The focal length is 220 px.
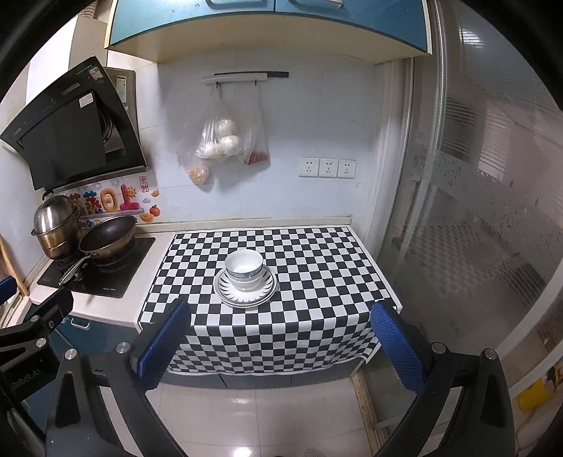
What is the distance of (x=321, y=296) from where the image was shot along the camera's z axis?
72.7 cm

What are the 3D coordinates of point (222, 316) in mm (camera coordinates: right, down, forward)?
(-182, 252, 641)

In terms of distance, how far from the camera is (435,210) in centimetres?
63.9

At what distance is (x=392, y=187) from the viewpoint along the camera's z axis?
85.7 centimetres

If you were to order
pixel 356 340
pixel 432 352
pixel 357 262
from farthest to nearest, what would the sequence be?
pixel 357 262, pixel 356 340, pixel 432 352

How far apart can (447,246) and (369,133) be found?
629 millimetres

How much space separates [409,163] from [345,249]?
18.97 inches

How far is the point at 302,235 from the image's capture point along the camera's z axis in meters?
1.05

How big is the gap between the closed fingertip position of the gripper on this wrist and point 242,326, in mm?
556

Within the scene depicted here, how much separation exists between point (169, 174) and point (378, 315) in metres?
1.06

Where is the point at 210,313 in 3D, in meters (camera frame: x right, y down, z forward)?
(-0.225, 0.246, 0.648)

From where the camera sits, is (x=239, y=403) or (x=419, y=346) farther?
(x=239, y=403)

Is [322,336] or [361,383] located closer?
[322,336]

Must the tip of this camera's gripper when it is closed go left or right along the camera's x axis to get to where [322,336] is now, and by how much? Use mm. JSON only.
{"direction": "right", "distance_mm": 143}

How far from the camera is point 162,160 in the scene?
0.87 metres

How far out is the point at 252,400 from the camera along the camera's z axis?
102.7cm

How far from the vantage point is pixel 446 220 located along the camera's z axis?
0.59 metres

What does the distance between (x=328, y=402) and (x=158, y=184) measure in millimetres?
1553

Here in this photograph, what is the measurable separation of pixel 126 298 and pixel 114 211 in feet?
2.01

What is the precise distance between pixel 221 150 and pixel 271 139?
23.7cm

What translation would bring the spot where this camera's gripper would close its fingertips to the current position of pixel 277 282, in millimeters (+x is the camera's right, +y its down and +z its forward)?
(-10, 129, 655)

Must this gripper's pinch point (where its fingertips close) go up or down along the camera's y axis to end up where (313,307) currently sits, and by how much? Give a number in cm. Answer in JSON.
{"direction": "down", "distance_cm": 19.3}

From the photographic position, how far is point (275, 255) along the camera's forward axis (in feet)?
3.01

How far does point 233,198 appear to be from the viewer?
1027 mm

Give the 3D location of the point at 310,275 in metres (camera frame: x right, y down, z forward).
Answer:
(0.116, 0.145, 0.820)

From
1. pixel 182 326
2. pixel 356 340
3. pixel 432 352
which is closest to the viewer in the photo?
pixel 432 352
